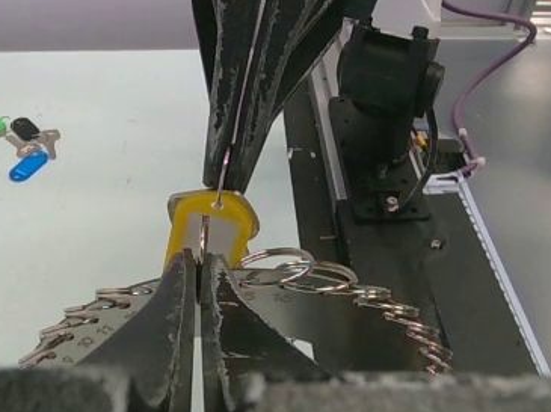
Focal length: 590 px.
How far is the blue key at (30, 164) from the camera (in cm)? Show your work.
Physical size ~ 4.6 cm
Edge pixels: (12, 180), (44, 153)
Size in pixels = sqrt((44 - 12)**2 + (180 - 153)**2) = 42 px
Depth = focal length * physical size / size in pixels = 590 * 4.6 / 42 = 64.6 cm
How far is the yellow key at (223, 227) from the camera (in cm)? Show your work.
Physical size ~ 2.4 cm
Edge pixels: (172, 225), (258, 229)
Size in pixels = sqrt((258 - 172)**2 + (229 - 225)**2) = 86 px
Depth = focal length * physical size / size in pixels = 590 * 2.4 / 86 = 16.5 cm
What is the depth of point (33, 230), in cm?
55.1
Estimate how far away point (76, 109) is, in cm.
70.0
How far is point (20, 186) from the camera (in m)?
0.598
